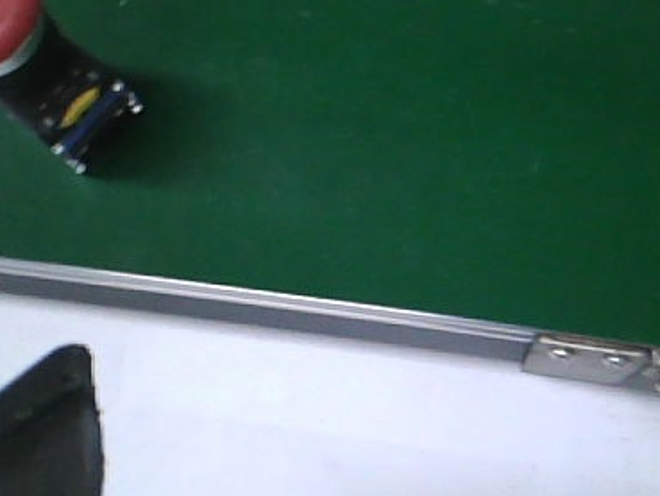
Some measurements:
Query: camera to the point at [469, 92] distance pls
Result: The point at [469, 92] lies at roughly 0.278 meters from the camera.
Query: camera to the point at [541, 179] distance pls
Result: The point at [541, 179] lies at roughly 0.268 meters from the camera.
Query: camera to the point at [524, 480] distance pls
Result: The point at [524, 480] lies at roughly 0.314 meters from the camera.
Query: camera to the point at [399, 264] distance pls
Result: The point at [399, 264] lies at roughly 0.267 meters from the camera.
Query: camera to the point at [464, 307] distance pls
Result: The point at [464, 307] lies at roughly 0.261 meters from the camera.
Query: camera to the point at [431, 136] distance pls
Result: The point at [431, 136] lies at roughly 0.276 meters from the camera.
